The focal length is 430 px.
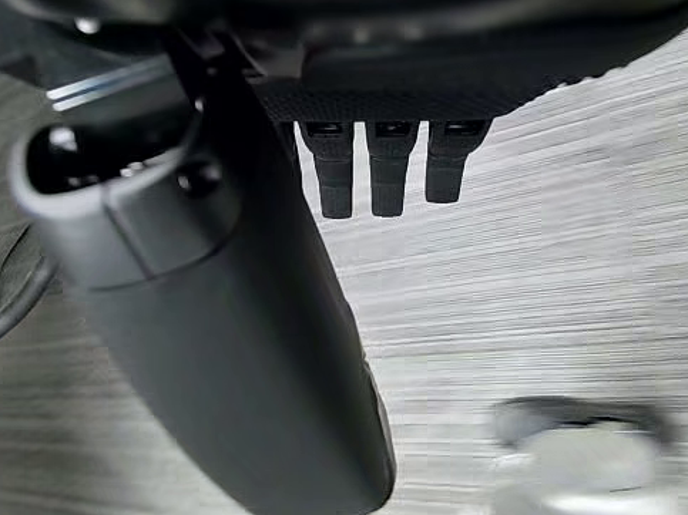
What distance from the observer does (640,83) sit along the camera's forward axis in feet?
1.637

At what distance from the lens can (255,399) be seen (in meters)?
0.062

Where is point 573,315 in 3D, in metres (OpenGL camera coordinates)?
(0.281, -0.071, -0.518)

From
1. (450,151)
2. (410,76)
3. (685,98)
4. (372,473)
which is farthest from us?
(685,98)

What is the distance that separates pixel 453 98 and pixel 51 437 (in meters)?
1.177

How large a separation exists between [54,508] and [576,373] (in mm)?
1046

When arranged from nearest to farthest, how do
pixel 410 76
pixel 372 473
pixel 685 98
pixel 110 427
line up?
pixel 410 76, pixel 372 473, pixel 685 98, pixel 110 427

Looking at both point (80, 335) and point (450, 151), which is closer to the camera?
point (450, 151)

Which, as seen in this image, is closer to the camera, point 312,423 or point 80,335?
point 312,423

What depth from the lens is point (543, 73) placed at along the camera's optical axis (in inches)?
2.27

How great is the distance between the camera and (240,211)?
0.051 meters

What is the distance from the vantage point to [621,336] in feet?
1.615

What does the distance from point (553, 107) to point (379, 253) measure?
310 mm

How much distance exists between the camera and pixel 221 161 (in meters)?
0.049

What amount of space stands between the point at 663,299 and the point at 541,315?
0.430 feet

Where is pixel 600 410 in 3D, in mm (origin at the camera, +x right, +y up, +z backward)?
(300, -179, -497)

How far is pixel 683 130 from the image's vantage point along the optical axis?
47.6 cm

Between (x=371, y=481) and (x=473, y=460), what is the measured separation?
55.1 centimetres

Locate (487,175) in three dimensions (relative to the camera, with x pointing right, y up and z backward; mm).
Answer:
(198, 113, -580)

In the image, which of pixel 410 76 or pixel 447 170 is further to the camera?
pixel 447 170

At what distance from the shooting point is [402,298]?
0.623 m

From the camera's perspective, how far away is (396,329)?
24.56 inches

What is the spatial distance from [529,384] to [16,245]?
3.839 ft
